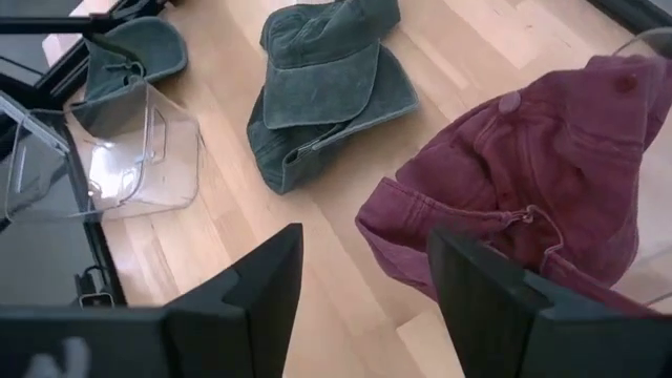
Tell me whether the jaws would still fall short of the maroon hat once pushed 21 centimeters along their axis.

no

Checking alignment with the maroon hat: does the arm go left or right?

right

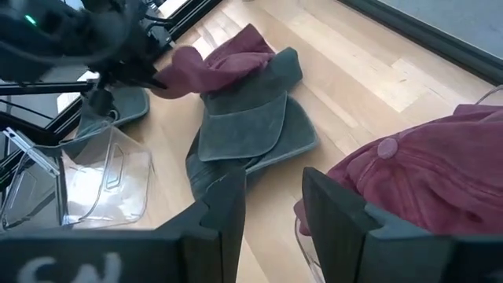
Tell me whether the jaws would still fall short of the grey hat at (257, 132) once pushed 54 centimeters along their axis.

no

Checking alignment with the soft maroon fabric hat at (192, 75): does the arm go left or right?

left

